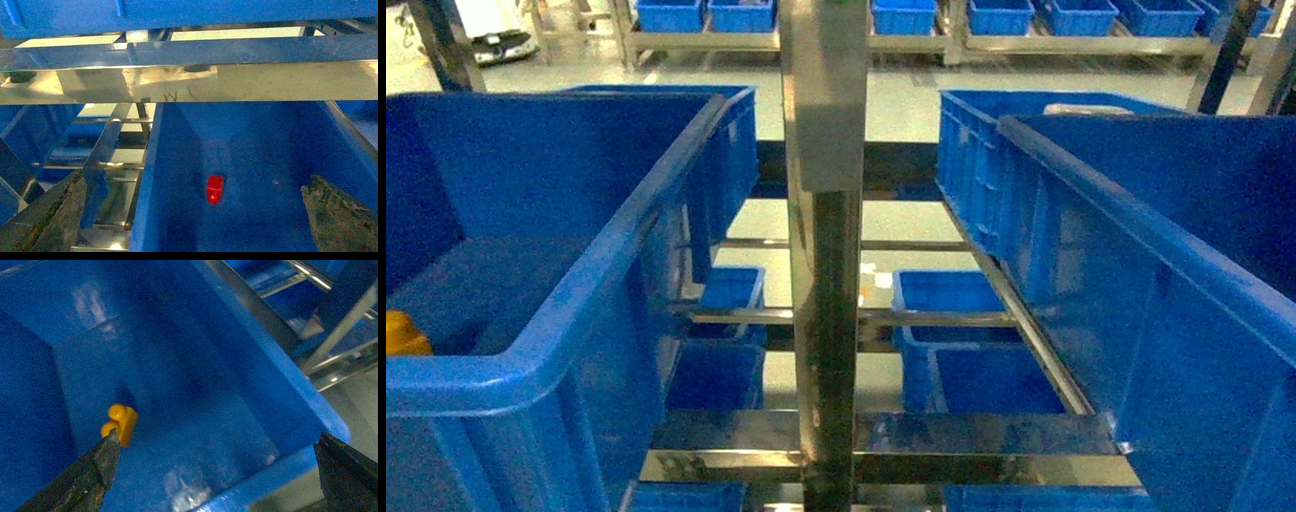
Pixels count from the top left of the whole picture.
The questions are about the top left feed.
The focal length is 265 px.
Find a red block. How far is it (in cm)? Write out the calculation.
Pixel: (214, 188)
Edges: (213, 204), (216, 175)
Apparent span = √((216 − 213)² + (204 − 175)²) = 29 px
Actual span ≈ 6.2 cm
Distance = focal length × actual span ÷ apparent span = 265 × 6.2 ÷ 29 = 56.7 cm
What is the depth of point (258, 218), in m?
0.54
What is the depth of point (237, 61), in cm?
18.6
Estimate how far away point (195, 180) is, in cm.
63.0
